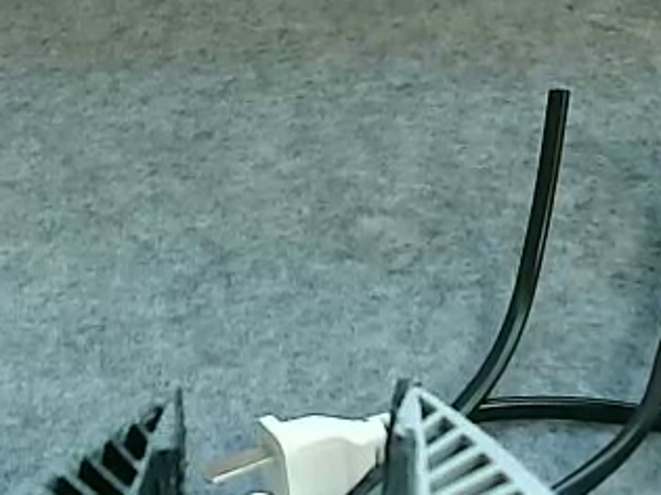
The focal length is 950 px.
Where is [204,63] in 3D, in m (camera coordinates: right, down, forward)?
(-0.045, -0.066, 0.341)

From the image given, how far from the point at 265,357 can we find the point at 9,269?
84 millimetres

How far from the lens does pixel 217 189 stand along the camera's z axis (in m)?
0.288

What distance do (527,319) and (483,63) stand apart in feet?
0.388

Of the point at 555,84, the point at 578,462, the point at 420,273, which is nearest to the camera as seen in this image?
the point at 578,462

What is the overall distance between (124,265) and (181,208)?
2.8cm

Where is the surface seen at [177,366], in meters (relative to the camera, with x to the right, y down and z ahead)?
(-0.039, 0.030, 0.236)

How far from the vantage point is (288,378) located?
0.231 m

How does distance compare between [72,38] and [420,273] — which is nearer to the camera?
[420,273]

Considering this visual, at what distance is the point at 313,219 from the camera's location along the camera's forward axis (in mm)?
275

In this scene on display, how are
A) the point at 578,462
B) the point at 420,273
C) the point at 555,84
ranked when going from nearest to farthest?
1. the point at 578,462
2. the point at 420,273
3. the point at 555,84

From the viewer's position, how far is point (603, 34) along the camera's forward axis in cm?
33.8

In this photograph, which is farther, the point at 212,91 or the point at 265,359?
the point at 212,91

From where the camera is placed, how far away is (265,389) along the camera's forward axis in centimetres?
22.9

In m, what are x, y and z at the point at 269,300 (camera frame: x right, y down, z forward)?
(-0.016, 0.014, 0.251)

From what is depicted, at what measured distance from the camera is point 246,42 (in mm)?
350

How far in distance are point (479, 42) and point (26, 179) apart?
162 mm

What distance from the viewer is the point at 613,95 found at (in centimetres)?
31.1

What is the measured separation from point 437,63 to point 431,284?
0.107 meters

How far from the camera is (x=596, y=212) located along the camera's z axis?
271 millimetres

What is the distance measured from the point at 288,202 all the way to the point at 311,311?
46 mm

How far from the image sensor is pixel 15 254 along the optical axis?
27.0 cm

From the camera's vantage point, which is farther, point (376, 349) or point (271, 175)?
point (271, 175)
